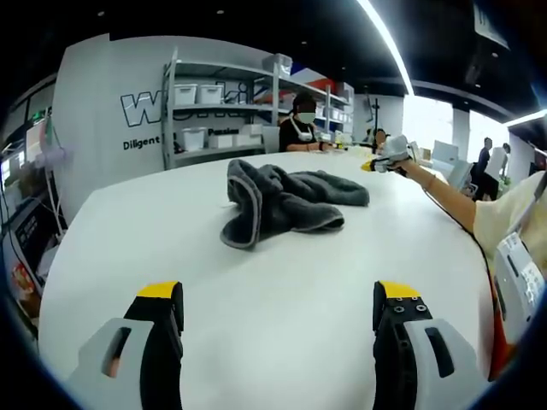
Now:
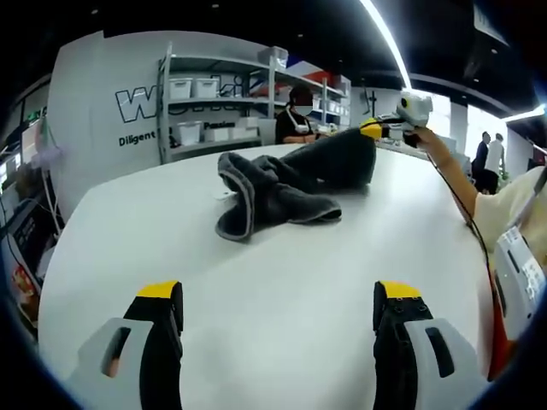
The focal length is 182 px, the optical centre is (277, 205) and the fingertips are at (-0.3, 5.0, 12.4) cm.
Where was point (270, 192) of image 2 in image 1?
[273, 202]
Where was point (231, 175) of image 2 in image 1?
[242, 182]
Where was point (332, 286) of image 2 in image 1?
[334, 292]
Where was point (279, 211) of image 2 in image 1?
[283, 220]
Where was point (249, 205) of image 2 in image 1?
[256, 214]
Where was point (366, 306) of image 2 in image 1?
[366, 310]
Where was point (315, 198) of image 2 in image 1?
[318, 207]
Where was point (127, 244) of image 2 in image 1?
[131, 248]
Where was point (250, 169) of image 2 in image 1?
[259, 177]
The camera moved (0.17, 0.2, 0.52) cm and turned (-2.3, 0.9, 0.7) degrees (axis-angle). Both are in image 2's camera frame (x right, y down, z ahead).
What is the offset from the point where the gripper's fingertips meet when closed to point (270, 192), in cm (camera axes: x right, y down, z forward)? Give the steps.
Same point in image 1: (273, 202)
Lens distortion: small
With the camera's turn undone = (273, 202) rotated by (2.3, -0.9, -0.7) degrees = (270, 195)
Disparity in y = 195 - 192 = 3 px, too small to triangulate
Estimated depth ≈ 29.2 cm
Right of the camera = (x - centre x) · depth / focal length = (270 - 277) · 29.2 / 182 = -1.1 cm
Down from the camera = (y - centre y) · depth / focal length = (192 - 205) · 29.2 / 182 = -2.1 cm
Offset = (right, down, depth) - fingertips = (-1.1, -2.1, 29.2) - (-0.3, 5.0, 12.4) = (-0.8, -7.1, 16.8) cm
Between the fingers? no
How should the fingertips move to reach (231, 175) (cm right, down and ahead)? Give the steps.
Same point in image 1: (242, 182)
Lens distortion: small
With the camera's turn undone = (242, 182) rotated by (2.3, -0.9, -0.7) degrees = (238, 175)
Disparity in x = 238 - 231 = 7 px, too small to triangulate
Estimated depth ≈ 21.4 cm
Right of the camera ≈ -5.6 cm
Down from the camera ≈ -3.6 cm
Offset = (right, down, depth) - fingertips = (-5.6, -3.6, 21.4) - (-0.3, 5.0, 12.4) = (-5.3, -8.6, 9.0) cm
Between the fingers? no
